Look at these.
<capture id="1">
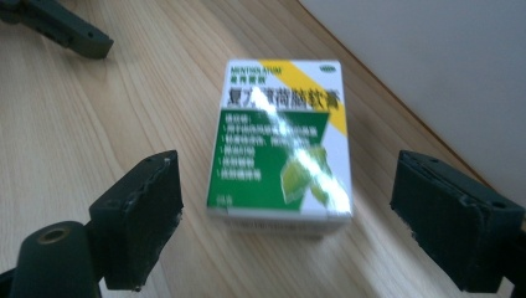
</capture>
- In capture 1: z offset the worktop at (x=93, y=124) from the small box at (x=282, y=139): 2.4 inches
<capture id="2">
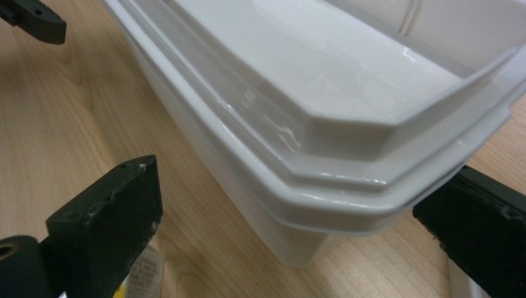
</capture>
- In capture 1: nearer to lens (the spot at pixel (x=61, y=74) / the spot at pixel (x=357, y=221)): The spot at pixel (x=357, y=221)
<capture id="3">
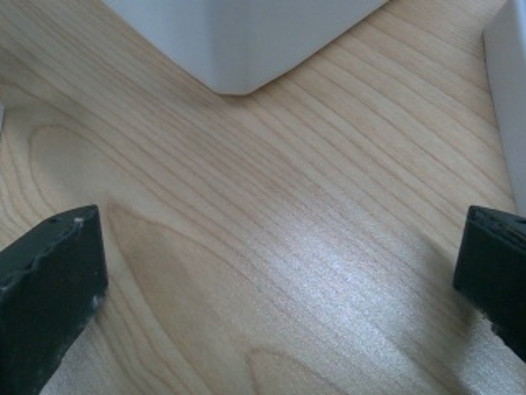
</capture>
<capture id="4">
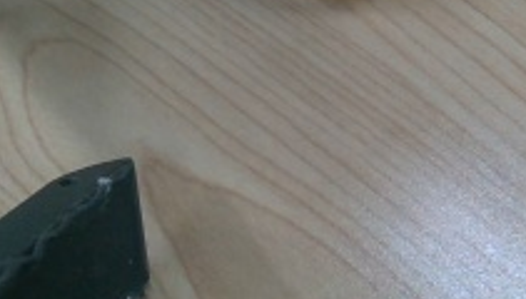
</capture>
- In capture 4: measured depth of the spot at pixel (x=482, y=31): 4.5 inches
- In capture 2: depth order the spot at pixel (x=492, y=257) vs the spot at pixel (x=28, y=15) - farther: The spot at pixel (x=28, y=15)
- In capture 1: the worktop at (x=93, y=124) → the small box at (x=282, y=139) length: 4.8 inches
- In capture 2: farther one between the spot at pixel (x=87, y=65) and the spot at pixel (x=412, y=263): The spot at pixel (x=87, y=65)
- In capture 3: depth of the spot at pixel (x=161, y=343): 3.5 inches
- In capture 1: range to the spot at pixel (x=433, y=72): 4.8 inches
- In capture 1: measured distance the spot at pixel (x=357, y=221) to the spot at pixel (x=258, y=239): 1.8 inches
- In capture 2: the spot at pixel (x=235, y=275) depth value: 6.4 inches
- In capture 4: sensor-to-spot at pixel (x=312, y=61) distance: 4.6 inches
